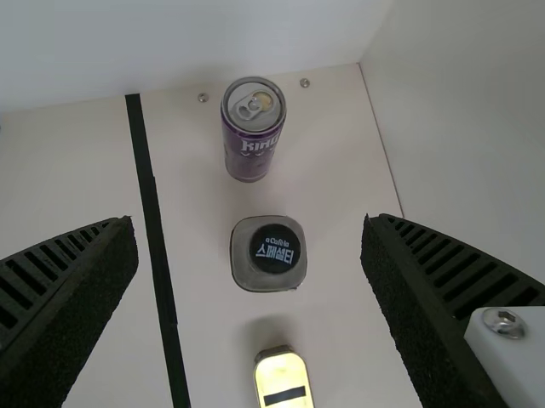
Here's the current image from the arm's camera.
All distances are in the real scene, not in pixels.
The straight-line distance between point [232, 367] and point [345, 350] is 13 cm.
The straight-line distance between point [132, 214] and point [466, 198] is 36 cm.
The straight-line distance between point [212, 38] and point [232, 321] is 32 cm.
